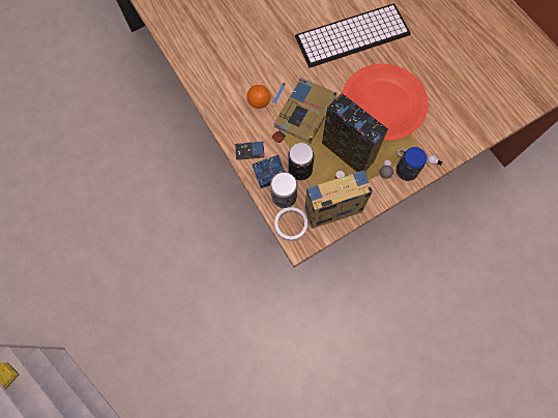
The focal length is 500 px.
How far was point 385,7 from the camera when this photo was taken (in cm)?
161.5

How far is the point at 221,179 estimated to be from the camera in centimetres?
222.2

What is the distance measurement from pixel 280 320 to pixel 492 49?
1276mm

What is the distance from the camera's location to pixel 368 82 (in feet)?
5.074

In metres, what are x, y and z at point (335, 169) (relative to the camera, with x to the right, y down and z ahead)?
(0.170, -0.120, 1.472)

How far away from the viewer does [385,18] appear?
63.10 inches

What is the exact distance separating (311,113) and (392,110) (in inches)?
10.04

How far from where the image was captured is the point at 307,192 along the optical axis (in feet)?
4.140

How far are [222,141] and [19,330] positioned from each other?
4.098 feet

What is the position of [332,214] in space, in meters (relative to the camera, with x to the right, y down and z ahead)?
(0.146, 0.014, 1.344)

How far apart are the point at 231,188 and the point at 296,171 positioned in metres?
0.858

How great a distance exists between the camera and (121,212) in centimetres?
218.7

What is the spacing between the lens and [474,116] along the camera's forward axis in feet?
4.965

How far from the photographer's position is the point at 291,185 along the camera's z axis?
1.345 meters

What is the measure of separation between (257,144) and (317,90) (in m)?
0.256

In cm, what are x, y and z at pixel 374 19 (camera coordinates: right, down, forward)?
(31.6, -62.9, 160.2)

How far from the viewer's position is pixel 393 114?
4.972 feet
